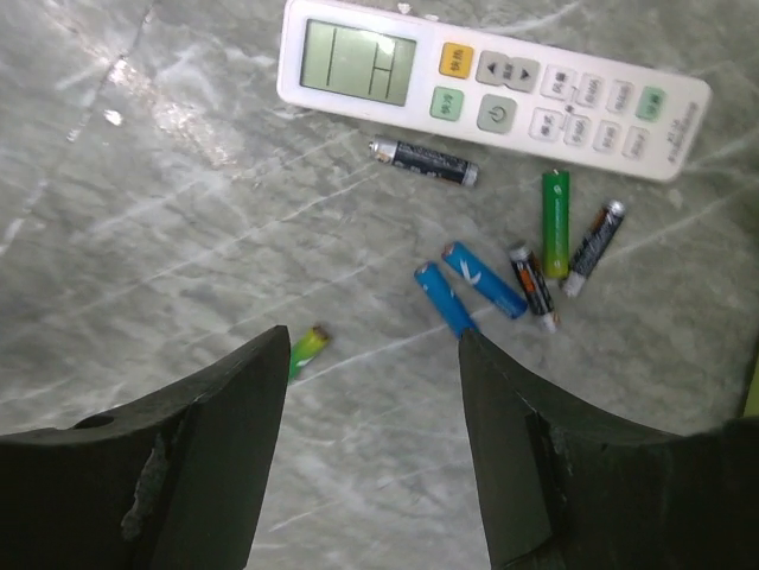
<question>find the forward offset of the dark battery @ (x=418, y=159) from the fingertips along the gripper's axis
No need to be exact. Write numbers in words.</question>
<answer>Seven centimetres</answer>
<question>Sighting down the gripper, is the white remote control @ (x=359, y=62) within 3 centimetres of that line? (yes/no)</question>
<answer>No</answer>
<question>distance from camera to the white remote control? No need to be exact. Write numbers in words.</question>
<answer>Sixteen centimetres</answer>
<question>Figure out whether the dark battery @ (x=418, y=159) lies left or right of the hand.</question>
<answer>Right</answer>
